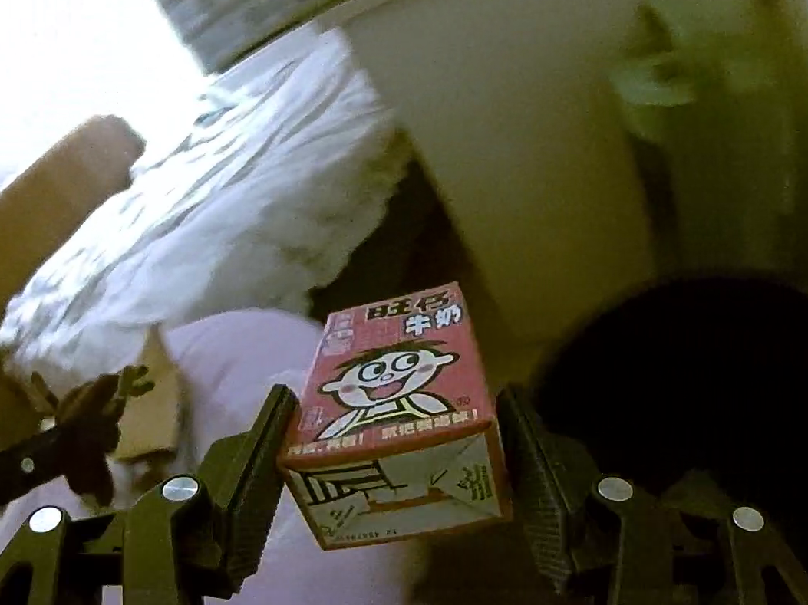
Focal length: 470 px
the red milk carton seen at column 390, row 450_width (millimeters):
47
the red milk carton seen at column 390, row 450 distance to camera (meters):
0.095
